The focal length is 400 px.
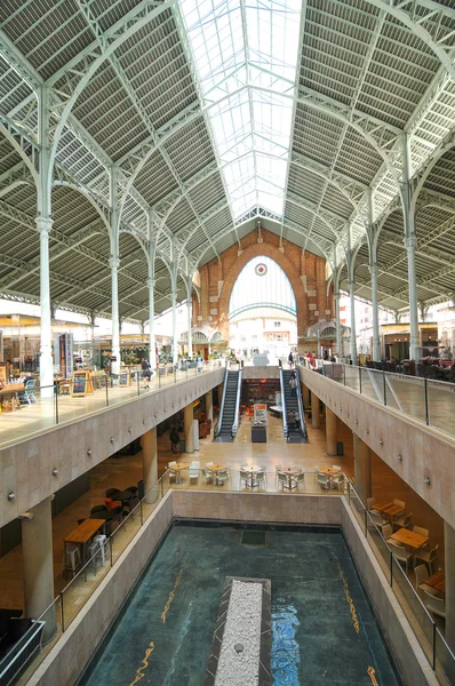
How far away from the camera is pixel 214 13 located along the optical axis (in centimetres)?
1678

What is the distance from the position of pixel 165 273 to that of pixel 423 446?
38.6m

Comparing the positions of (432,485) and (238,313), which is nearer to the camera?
(432,485)

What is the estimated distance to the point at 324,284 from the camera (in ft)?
153

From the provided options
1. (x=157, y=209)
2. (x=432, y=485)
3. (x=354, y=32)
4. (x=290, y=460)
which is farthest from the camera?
(x=157, y=209)

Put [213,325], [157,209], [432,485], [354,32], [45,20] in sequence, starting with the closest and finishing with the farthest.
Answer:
[432,485] < [45,20] < [354,32] < [157,209] < [213,325]

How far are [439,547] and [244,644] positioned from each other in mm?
6336

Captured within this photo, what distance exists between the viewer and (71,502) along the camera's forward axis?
15.7 m

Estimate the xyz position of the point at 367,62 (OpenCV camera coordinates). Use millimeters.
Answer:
(5627, -11277, 16016)

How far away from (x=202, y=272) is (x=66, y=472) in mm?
42467

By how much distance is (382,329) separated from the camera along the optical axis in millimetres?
37125

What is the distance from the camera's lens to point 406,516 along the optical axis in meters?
12.7

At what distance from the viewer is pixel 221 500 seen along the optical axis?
15.9 m

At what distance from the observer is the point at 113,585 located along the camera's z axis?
998cm

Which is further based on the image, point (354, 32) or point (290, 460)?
point (290, 460)

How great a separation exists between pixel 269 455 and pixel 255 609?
11.5m

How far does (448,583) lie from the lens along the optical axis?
7.16 metres

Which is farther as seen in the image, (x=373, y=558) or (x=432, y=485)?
(x=373, y=558)

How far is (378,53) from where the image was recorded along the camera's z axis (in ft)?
51.2

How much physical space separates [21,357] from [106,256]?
50.8 feet

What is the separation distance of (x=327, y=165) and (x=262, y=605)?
25.9m

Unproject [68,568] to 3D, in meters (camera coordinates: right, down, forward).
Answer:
(-4.14, 5.86, 10.34)

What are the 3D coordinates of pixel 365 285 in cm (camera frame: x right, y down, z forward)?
(1507, -631, 4359)
